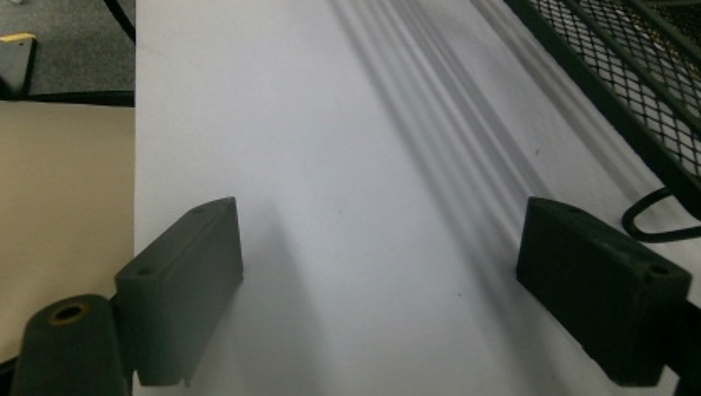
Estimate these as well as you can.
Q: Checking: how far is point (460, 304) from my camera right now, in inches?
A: 3.9
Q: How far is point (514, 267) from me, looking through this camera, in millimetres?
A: 103
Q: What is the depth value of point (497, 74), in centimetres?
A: 14.0
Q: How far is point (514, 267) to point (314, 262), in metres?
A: 0.057
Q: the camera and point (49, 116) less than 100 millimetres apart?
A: no
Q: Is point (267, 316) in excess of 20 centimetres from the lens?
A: no
